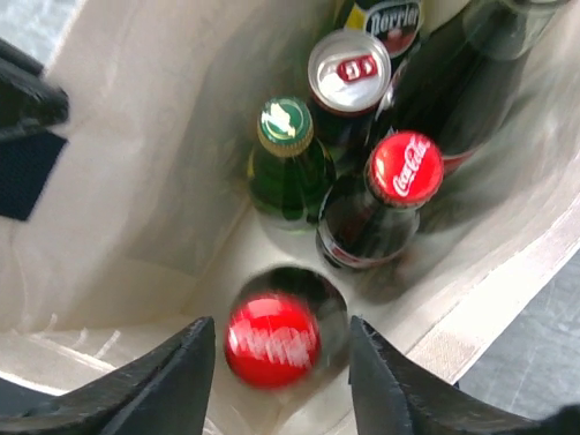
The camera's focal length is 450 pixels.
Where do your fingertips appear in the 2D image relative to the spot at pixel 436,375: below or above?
In the 2D image, the fingertips are above the spot at pixel 436,375.
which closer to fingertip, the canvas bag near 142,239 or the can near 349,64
The canvas bag — that one's closer.
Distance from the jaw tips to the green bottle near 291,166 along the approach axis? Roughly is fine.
About 5 inches, forward only.
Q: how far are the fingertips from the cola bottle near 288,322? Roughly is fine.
Close to 1 inch.
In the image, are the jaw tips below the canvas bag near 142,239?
Yes.
